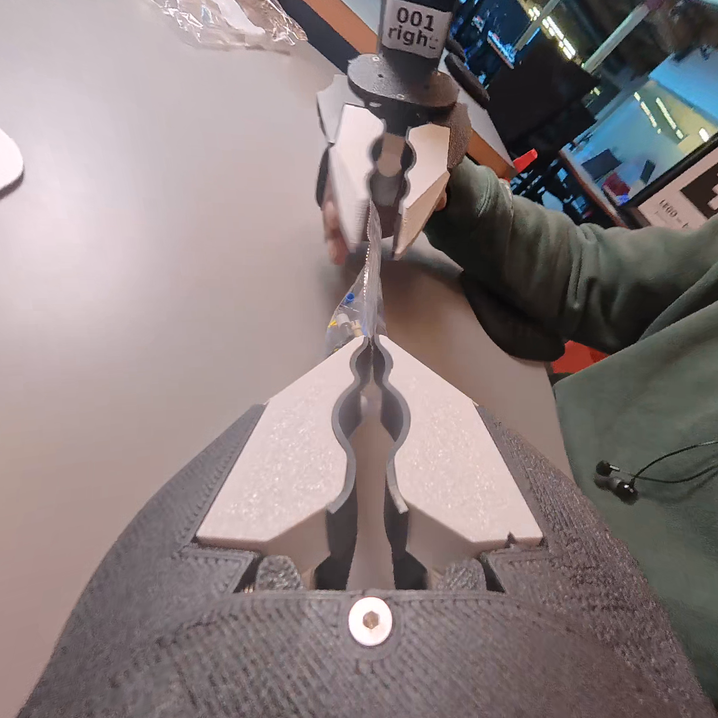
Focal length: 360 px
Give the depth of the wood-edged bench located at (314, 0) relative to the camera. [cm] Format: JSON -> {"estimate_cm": 53.2}
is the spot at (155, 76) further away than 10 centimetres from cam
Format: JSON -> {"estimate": true}
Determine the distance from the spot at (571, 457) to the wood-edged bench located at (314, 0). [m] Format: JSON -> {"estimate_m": 0.681}
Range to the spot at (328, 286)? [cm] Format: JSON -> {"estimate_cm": 28.1}
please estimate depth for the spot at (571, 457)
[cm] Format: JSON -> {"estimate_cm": 36.0}
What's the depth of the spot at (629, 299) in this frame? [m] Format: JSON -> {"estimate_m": 0.390}
